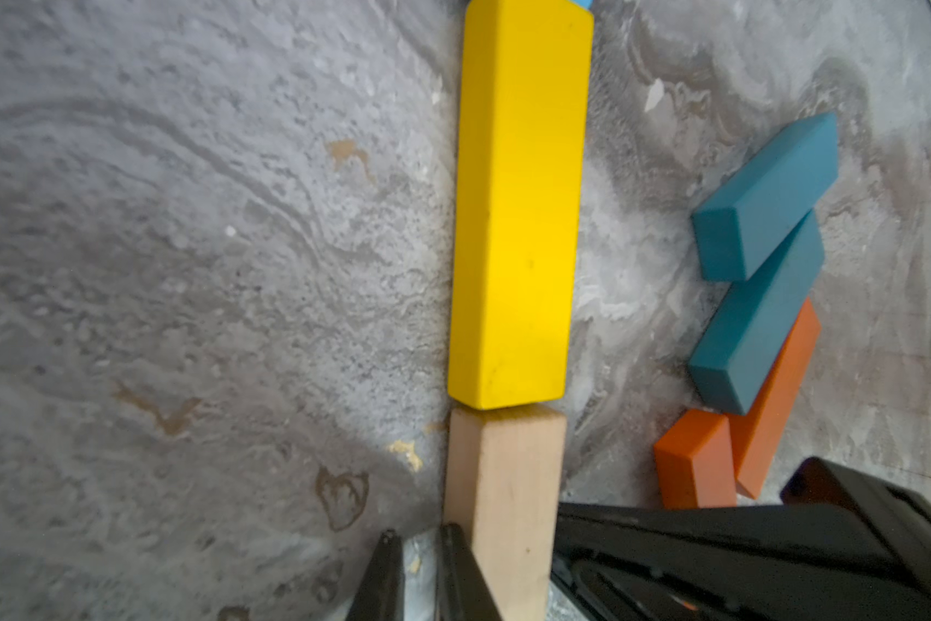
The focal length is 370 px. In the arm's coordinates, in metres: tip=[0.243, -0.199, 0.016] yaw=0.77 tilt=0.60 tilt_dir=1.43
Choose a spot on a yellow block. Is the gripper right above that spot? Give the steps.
Yellow block: at (526, 36)
Spot straight below the gripper: (415, 532)
Gap right in the image ≈ 0.019 m
Gap up in the image ≈ 0.111 m
Image right, in the arm's axes = (cos(yaw), sin(yaw)) = (cos(0.77), sin(0.77)) = (0.718, 0.696)
Image up, in the arm's axes = (-sin(yaw), cos(yaw)) = (-0.696, 0.718)
Move = gap right * image right + gap up * image up = 0.019 * (0.718, 0.696) + 0.111 * (-0.696, 0.718) = (-0.064, 0.093) m
Target = tip + move = (0.243, -0.199) + (-0.064, 0.093) = (0.179, -0.106) m
Length of the move = sqrt((-0.064)^2 + 0.093^2) = 0.113 m
Lined up (within 0.02 m)? 0.113 >= 0.02, so no
